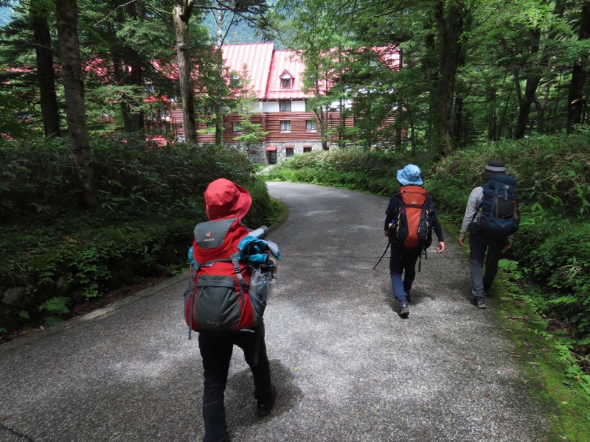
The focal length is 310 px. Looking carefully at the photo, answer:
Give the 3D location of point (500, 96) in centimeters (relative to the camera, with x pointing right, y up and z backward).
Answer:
(1084, 660, -1659)

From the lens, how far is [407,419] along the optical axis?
2445mm

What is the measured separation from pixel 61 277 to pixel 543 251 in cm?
675

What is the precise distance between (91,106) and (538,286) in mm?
15967

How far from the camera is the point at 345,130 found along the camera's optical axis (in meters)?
22.1

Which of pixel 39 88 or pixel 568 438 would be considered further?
pixel 39 88

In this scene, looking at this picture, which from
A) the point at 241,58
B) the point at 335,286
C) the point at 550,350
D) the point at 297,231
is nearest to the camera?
the point at 550,350

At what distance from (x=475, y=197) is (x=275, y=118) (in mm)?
37872

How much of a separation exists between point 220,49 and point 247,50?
27.1 metres

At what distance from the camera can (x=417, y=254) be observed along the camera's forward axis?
3967mm

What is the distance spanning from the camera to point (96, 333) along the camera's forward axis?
3842mm

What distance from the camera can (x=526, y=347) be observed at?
3307 mm

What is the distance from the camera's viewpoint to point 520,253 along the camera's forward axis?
5.14 metres

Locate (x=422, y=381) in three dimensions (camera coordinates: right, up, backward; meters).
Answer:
(1.15, -1.46, -2.84)

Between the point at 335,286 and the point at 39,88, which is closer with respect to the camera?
the point at 335,286

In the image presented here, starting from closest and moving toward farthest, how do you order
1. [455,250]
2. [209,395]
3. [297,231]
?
[209,395] → [455,250] → [297,231]

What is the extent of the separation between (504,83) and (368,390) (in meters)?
19.5

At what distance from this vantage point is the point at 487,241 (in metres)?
4.11

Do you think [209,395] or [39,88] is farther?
[39,88]

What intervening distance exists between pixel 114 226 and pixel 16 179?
5.13 feet

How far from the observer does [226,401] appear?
2.69m

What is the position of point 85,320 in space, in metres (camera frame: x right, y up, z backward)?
(-2.77, -1.31, -4.16)

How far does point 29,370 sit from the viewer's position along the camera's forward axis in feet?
10.3
